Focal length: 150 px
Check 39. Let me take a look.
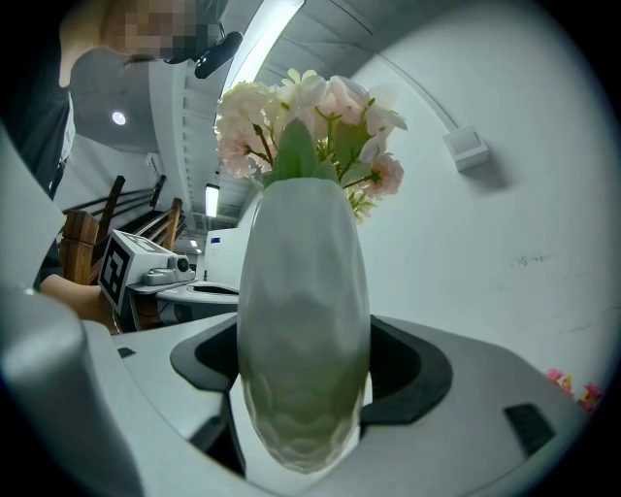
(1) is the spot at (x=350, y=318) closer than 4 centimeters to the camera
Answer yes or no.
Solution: No
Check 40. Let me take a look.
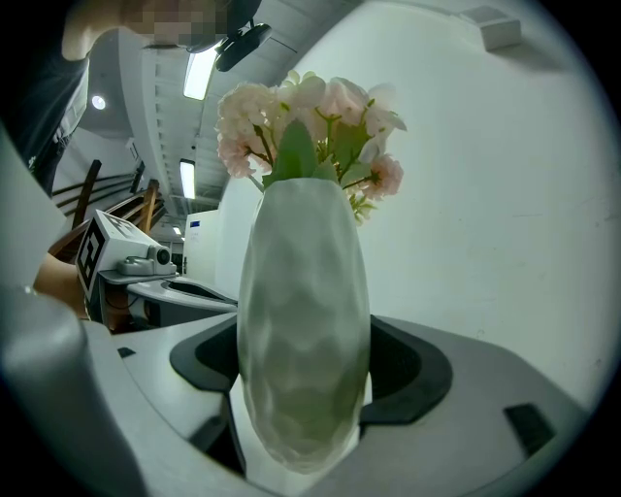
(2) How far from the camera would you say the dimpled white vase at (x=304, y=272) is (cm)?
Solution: 6.7 centimeters
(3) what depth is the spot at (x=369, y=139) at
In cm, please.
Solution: 8.0 centimeters
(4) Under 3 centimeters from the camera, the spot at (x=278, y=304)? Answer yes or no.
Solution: No
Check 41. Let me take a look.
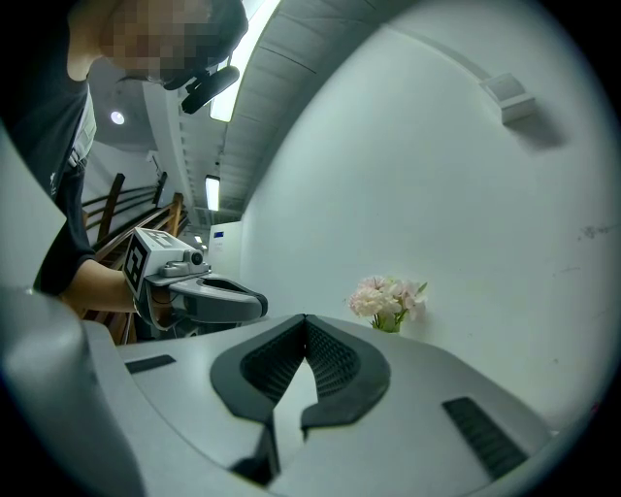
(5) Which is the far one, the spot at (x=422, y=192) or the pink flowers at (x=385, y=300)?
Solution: The spot at (x=422, y=192)
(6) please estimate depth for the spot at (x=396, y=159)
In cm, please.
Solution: 29.6 centimeters
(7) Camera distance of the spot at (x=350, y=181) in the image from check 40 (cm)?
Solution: 9.7 centimeters
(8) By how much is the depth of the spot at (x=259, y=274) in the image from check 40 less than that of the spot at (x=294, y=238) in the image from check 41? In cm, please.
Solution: 66.0 centimeters
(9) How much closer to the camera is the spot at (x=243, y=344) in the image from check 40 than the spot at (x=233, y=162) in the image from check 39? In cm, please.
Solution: 2.8 centimeters
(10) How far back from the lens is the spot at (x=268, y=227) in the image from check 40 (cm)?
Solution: 7.1 centimeters
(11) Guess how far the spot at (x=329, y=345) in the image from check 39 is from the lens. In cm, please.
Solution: 6.1 centimeters
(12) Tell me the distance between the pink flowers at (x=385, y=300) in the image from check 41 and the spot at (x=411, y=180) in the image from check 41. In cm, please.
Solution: 25.8 centimeters
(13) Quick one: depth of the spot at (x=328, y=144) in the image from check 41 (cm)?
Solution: 55.0 centimeters
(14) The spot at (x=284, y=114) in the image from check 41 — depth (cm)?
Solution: 130.0 centimeters
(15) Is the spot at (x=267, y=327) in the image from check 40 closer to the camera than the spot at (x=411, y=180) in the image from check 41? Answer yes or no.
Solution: Yes
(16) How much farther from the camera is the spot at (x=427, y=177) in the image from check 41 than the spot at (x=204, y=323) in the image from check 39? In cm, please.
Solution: 16.3 centimeters
